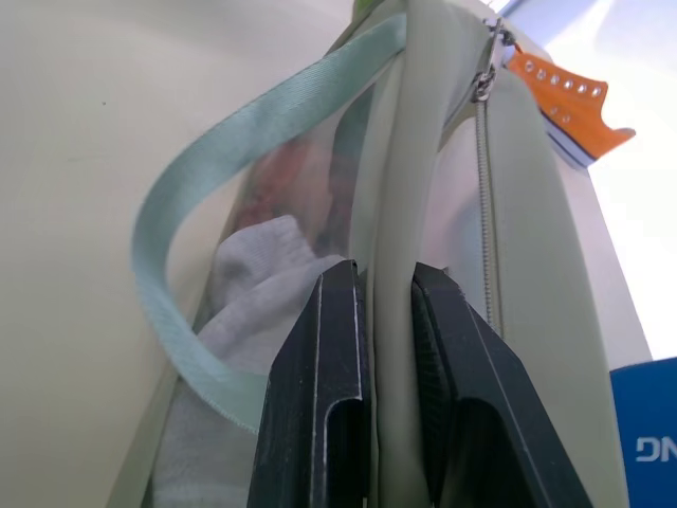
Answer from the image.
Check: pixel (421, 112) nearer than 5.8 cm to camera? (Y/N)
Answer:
N.
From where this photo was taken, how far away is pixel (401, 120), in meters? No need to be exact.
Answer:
It's about 0.10 m away.
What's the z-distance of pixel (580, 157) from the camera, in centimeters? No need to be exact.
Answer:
Estimated at 56 cm.
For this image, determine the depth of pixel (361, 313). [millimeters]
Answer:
Depth: 67 mm.
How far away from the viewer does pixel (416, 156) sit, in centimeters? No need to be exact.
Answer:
Maybe 9 cm.
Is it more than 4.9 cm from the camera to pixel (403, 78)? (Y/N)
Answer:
Y.
